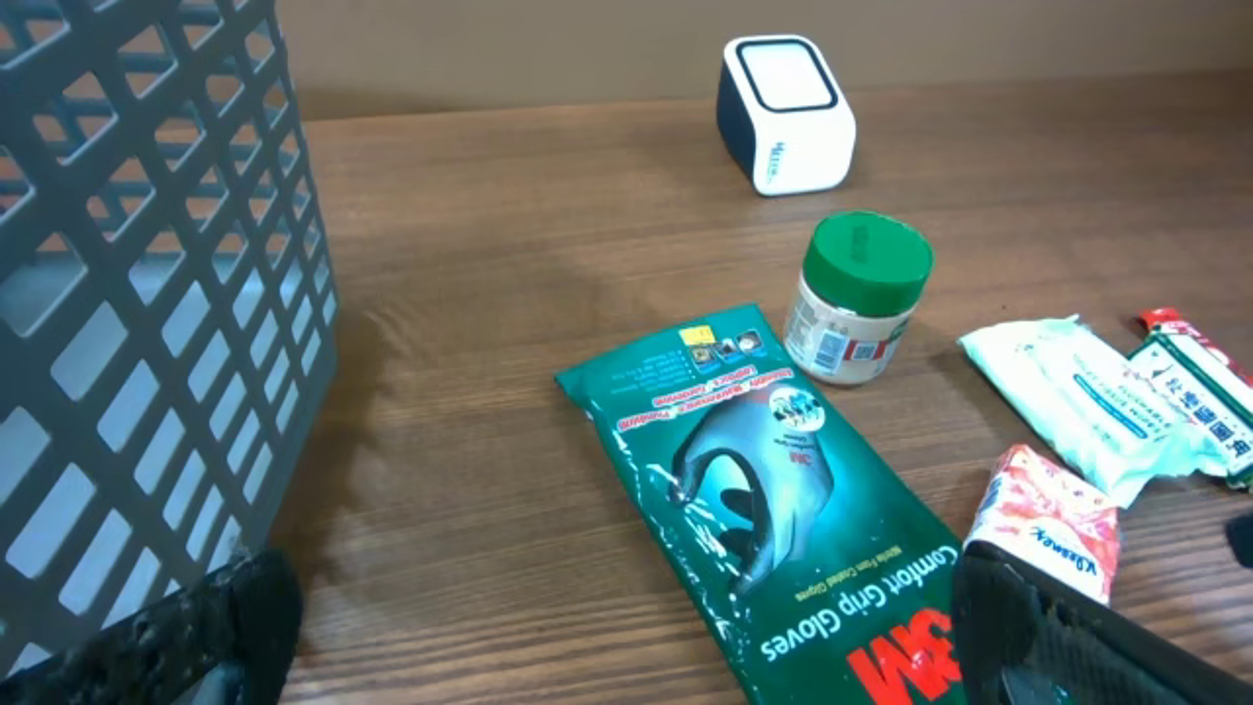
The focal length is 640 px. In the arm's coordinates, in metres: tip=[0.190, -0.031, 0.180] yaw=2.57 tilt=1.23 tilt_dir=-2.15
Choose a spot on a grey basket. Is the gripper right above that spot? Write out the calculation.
Grey basket: pixel (167, 286)
Going straight down, the gripper lands: below the picture
Offset right in the picture ≈ -0.140 m
Offset up in the picture ≈ 0.106 m
Picture right, in the arm's axes = (cos(yaw), sin(yaw)) = (cos(2.57), sin(2.57)) = (-0.841, 0.541)
Picture up, in the arm's axes = (-sin(yaw), cos(yaw)) = (-0.541, -0.841)
Move = offset right * picture right + offset up * picture up = -0.140 * (-0.841, 0.541) + 0.106 * (-0.541, -0.841) = (0.060, -0.165) m
New position = tip + move = (0.190, -0.031) + (0.060, -0.165) = (0.250, -0.196) m
Length of the move = sqrt(0.060^2 + (-0.165)^2) = 0.176 m
Lined up (within 0.02 m)? 0.176 >= 0.02, so no
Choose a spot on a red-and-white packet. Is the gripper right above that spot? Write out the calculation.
Red-and-white packet: pixel (1046, 517)
Going straight down, the gripper lands: below the picture
Offset right in the picture ≈ 0.201 m
Offset up in the picture ≈ 0.109 m
Picture right, in the arm's axes = (cos(yaw), sin(yaw)) = (cos(2.57), sin(2.57)) = (-0.841, 0.541)
Picture up, in the arm's axes = (-sin(yaw), cos(yaw)) = (-0.541, -0.841)
Move = offset right * picture right + offset up * picture up = 0.201 * (-0.841, 0.541) + 0.109 * (-0.541, -0.841) = (-0.228, 0.017) m
New position = tip + move = (0.190, -0.031) + (-0.228, 0.017) = (-0.038, -0.014) m
Length of the move = sqrt((-0.228)^2 + 0.017^2) = 0.229 m
Lined up (within 0.02 m)? 0.229 >= 0.02, so no
